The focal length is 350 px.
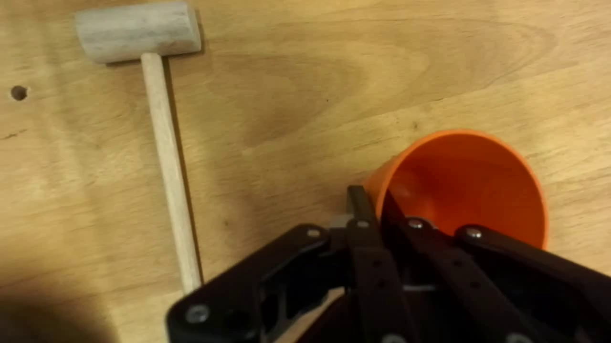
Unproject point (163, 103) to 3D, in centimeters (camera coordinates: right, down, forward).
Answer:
(-8.4, -4.1, 20.7)

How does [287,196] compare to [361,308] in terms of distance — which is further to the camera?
[287,196]

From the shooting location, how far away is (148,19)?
19.5cm

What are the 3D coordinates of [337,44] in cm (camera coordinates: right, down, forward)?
(2.1, -8.7, 23.4)

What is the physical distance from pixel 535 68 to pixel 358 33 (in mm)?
129

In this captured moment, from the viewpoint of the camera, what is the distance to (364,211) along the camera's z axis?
5.46 inches

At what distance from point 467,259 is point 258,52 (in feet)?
0.600

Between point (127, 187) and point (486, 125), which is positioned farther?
point (486, 125)

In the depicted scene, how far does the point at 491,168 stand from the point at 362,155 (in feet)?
0.268

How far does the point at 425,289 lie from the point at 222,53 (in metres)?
0.191

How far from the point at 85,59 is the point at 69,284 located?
0.138m

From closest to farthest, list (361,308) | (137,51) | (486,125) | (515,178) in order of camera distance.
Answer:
(361,308), (515,178), (137,51), (486,125)

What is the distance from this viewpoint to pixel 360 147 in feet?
0.762

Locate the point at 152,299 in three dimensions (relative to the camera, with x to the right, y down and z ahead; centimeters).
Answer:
(-9.4, 7.8, 21.5)

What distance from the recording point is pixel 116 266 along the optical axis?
21.4 cm

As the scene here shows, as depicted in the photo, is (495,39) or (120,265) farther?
(495,39)

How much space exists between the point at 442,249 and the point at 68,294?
21.8 cm

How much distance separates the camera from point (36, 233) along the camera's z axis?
0.691 ft

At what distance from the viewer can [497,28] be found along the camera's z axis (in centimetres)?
24.6

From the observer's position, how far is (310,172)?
0.228 metres

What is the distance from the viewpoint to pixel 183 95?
0.732 ft

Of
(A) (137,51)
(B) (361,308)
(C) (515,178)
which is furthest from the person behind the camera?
(A) (137,51)

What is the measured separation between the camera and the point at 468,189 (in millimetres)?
191
